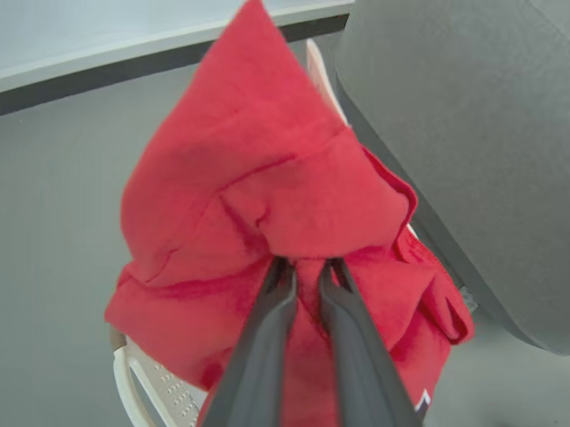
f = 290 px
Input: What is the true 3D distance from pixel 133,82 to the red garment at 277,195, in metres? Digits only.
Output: 0.598
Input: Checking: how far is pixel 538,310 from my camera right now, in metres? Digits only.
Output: 0.317
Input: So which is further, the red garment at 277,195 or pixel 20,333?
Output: pixel 20,333
